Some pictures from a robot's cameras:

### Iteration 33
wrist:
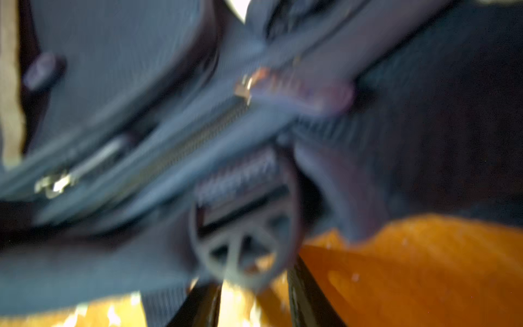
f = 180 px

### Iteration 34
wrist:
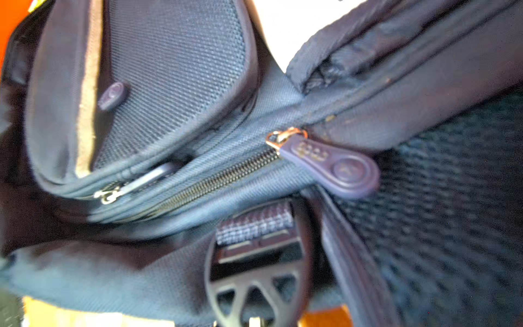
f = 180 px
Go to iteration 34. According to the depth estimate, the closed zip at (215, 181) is 8.2cm from the camera.
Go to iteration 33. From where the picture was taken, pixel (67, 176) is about 7.1cm away.
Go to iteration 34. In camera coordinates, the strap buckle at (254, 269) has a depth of 6.3cm.
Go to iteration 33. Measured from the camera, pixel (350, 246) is 9.2cm away.
